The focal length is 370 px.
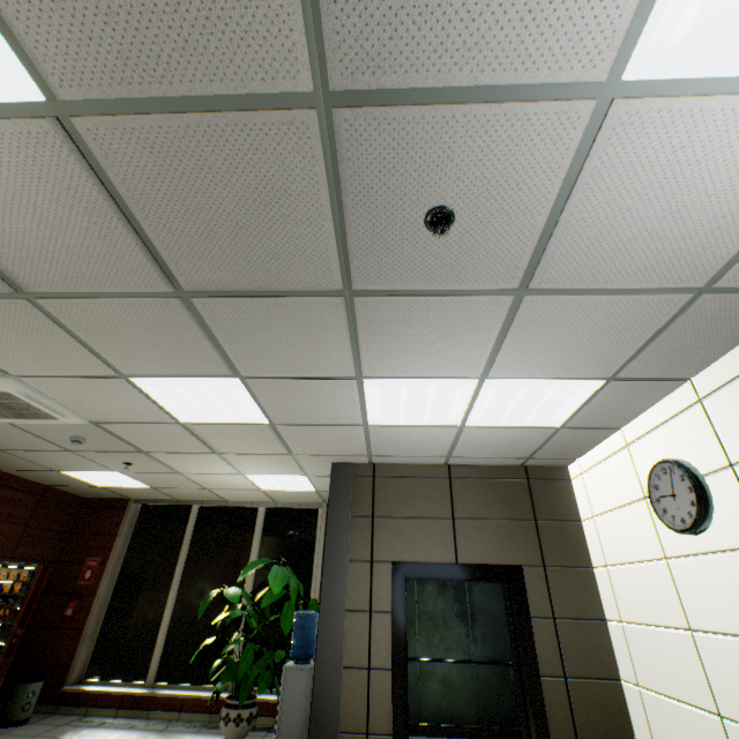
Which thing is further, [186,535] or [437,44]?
[186,535]

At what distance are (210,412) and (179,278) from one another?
6.38ft

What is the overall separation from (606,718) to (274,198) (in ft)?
17.6

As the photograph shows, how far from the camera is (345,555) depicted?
4.40 meters

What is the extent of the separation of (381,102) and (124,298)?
6.23ft

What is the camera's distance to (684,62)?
121 cm

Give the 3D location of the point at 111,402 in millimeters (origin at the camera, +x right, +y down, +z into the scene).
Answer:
(-2510, 320, 3594)

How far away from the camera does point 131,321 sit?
2.48 meters

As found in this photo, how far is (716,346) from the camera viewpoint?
2523mm

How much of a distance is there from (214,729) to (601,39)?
27.0ft

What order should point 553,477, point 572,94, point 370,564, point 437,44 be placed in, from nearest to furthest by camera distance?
point 437,44 → point 572,94 → point 370,564 → point 553,477

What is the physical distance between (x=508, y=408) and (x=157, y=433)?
387 centimetres

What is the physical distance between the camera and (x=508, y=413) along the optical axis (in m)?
3.54

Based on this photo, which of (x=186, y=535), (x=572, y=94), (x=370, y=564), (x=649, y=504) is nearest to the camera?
(x=572, y=94)

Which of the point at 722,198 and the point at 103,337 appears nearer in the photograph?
the point at 722,198

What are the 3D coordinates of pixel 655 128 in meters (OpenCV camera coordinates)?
(1.06, -0.90, 1.38)

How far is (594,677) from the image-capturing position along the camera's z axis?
12.3 feet

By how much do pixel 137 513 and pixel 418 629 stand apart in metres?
5.90

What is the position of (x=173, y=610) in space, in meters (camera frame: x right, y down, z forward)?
(-3.54, 4.35, 6.68)

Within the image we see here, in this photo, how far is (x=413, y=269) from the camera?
2.01 metres

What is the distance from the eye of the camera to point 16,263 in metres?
2.06

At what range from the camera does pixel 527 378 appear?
2.98 metres

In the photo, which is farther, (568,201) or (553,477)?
(553,477)
